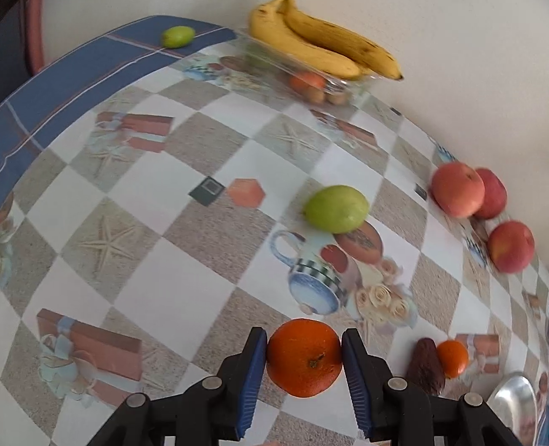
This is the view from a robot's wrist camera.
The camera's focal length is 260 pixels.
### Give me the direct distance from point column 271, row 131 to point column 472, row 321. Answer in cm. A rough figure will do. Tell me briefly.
About 30 centimetres, straight-line.

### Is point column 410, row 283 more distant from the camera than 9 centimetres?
Yes

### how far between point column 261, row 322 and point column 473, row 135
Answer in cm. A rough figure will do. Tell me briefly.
It comes to 43 centimetres.

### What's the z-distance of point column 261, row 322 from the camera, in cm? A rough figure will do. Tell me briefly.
Estimated at 17 centimetres.

